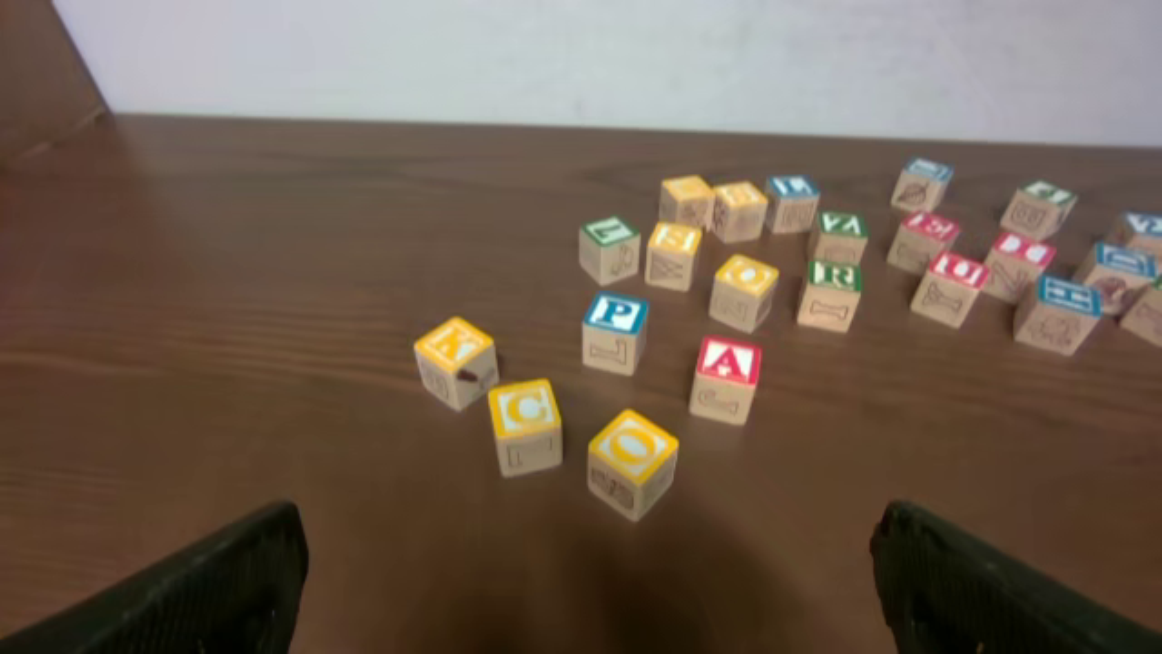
Q1. how wide the pale block at 521,402 is? Use inches. Just the number.
A1. 1.2

Q2. how wide the yellow block at 636,445 is? Use inches. Just the number.
A2. 1.1

Q3. how long is the pale block at 521,402
Use inches. Just the number.
A3. 1.6

Q4. How far is the pale block at 521,402 from where the picture was taken? Use inches. Just the number.
A4. 10.7

